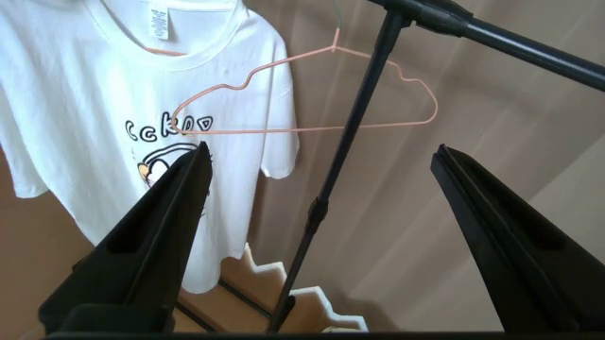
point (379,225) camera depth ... 880 millimeters.
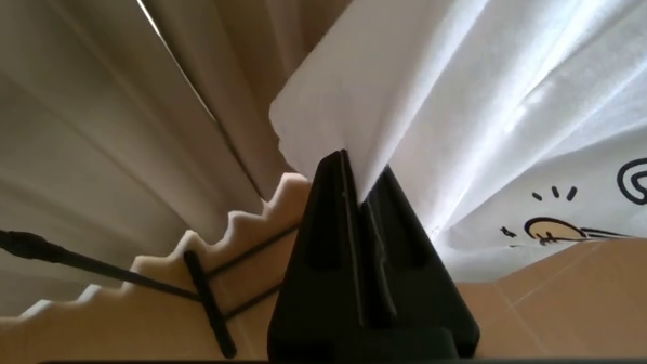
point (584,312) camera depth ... 1157 millimeters.
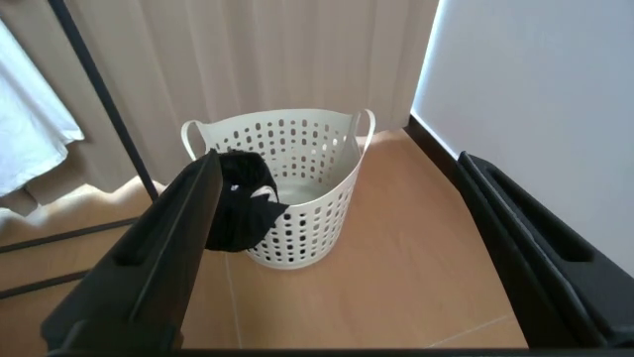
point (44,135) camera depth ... 722 millimeters.
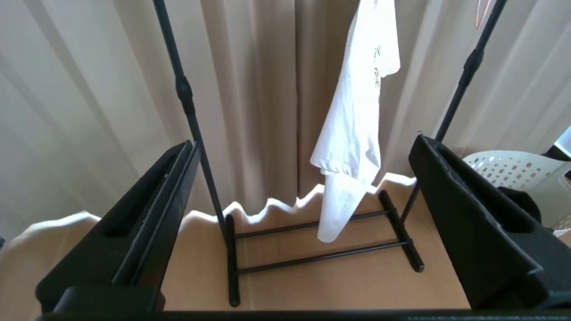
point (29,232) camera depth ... 1335 millimeters.
